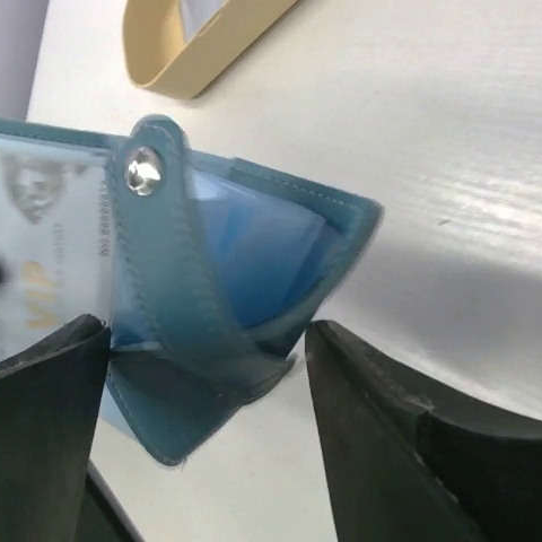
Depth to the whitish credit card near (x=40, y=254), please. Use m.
About 0.162 m.

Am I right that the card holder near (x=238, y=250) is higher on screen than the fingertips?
Yes.

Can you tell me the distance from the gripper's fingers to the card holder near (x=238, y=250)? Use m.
The fingertips are 0.034 m from the card holder near (x=238, y=250).

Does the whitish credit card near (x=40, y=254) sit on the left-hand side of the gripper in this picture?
Yes.

